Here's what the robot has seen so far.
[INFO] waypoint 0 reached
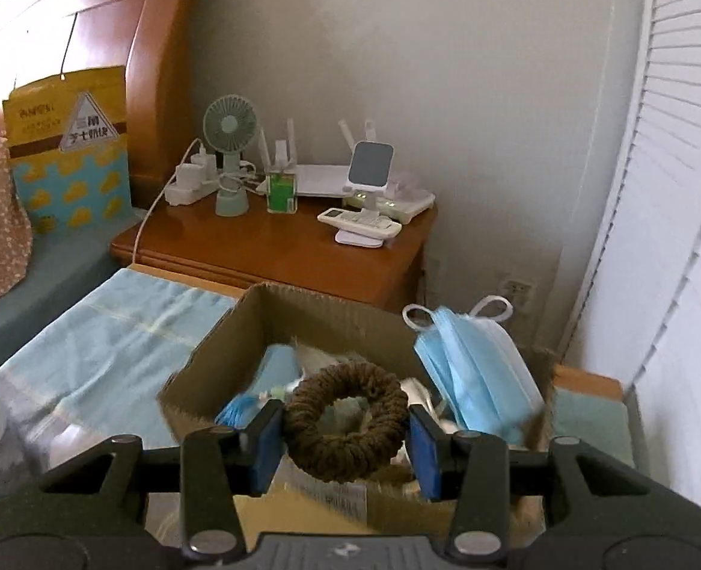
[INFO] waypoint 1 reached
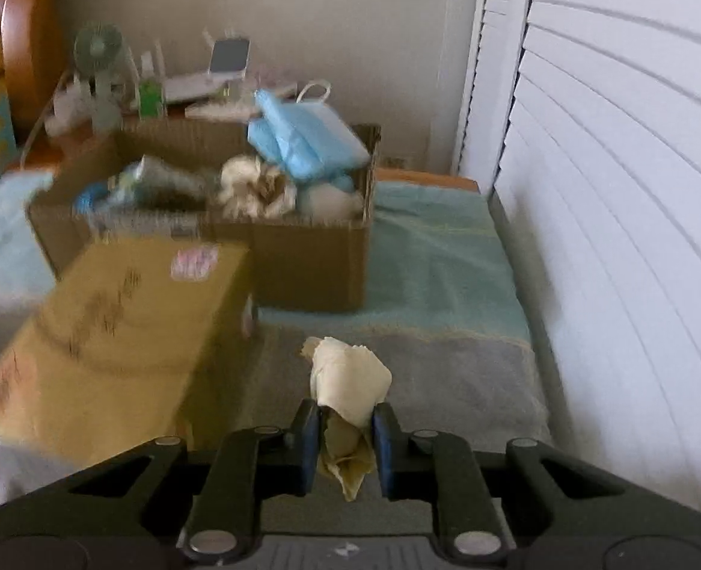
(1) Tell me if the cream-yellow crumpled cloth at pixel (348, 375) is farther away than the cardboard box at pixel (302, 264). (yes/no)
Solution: no
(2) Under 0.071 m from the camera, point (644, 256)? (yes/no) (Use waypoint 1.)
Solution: no
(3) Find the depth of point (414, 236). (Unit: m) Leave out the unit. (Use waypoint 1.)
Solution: 0.326
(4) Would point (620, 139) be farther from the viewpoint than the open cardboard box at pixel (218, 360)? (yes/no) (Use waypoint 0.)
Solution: yes
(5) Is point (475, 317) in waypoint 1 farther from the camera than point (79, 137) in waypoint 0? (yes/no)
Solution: no
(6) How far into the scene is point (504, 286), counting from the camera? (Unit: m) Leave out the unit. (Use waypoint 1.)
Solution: 0.290
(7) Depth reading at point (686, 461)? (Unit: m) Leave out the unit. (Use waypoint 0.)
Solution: 0.232
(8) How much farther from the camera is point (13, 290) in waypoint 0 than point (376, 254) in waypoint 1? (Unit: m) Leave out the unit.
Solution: 0.282
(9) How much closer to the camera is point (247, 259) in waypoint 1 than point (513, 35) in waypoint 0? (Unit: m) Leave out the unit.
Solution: 0.472
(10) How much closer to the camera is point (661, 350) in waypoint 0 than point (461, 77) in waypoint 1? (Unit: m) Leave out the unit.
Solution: 0.477
